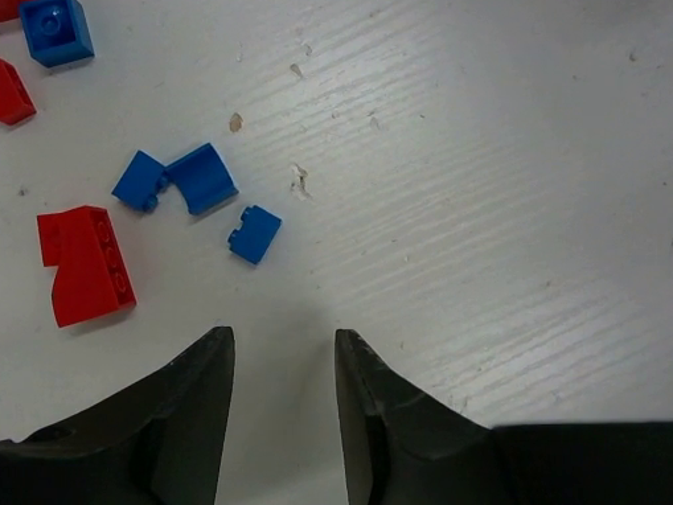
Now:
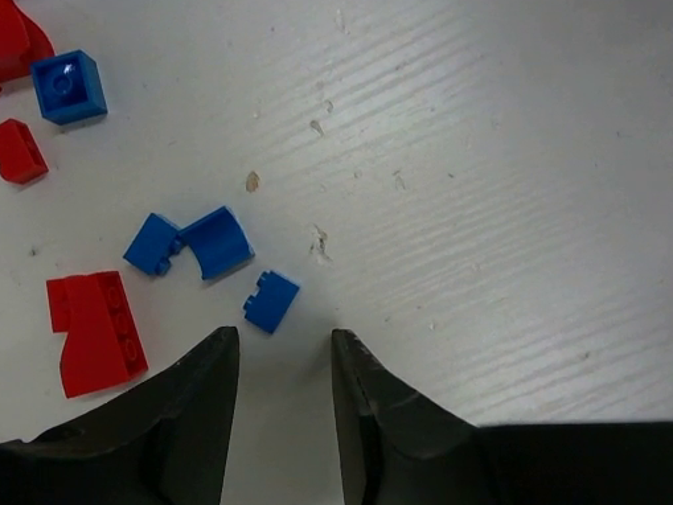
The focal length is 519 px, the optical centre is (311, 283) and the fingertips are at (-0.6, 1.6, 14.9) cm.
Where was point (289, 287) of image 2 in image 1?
[272, 222]
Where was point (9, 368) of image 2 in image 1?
[0, 305]
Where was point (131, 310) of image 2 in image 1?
[119, 245]
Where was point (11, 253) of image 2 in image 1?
[0, 192]
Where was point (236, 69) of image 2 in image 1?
[219, 14]
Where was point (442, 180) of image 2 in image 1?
[414, 120]
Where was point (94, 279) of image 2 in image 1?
[84, 213]
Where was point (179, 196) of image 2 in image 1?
[165, 136]
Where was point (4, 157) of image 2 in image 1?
out of view
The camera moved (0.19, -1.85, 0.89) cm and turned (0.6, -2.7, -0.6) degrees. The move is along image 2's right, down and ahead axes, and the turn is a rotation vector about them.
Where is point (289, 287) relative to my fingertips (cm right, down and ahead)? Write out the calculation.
Match in image 1: (272, 222)
Lens distortion: small
Without the rotation = (272, 222) rotated by (-0.6, 2.7, 0.6) degrees = (297, 227)
Disparity in y = 227 - 287 = -60 px
Pixels from centre = 227 - 283 = -56 px
Depth = (focal length * move down - pixels from centre * move ahead) / disparity = (519 * (-1.85) - (-56) * 0.89) / (-60) = (-960.15 - (-49.84)) / (-60) = -910.31 / (-60) = 15.2 cm
Right of the camera = (x - centre x) * depth / focal length = (289 - 311) * 15.2 / 519 = -0.6 cm
Down from the camera = (y - centre y) * depth / focal length = (287 - 283) * 15.2 / 519 = 0.1 cm
From the fingertips = (right, down, depth) - fingertips = (-0.6, 0.1, 15.2) - (-0.6, 1.6, 14.9) = (0.0, -1.5, 0.3) cm
Is that point where the fingertips would close? maybe
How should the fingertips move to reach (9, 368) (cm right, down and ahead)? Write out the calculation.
Match in image 1: (0, 305)
Lens distortion: small
Without the rotation = (0, 305) rotated by (-0.6, 2.7, 0.6) degrees = (32, 307)
Disparity in y = 307 - 368 = -61 px
Pixels from centre = 307 - 283 = 24 px
Depth = (focal length * move down - pixels from centre * move ahead) / disparity = (519 * (-1.85) - 24 * 0.89) / (-61) = (-960.15 - 21.36) / (-61) = -981.51 / (-61) = 16.1 cm
Right of the camera = (x - centre x) * depth / focal length = (9 - 311) * 16.1 / 519 = -9.4 cm
Down from the camera = (y - centre y) * depth / focal length = (368 - 283) * 16.1 / 519 = 2.6 cm
From the fingertips = (right, down, depth) - fingertips = (-9.4, 2.6, 16.1) - (-0.6, 1.6, 14.9) = (-8.8, 1.0, 1.2) cm
Is that point where the fingertips would close? no
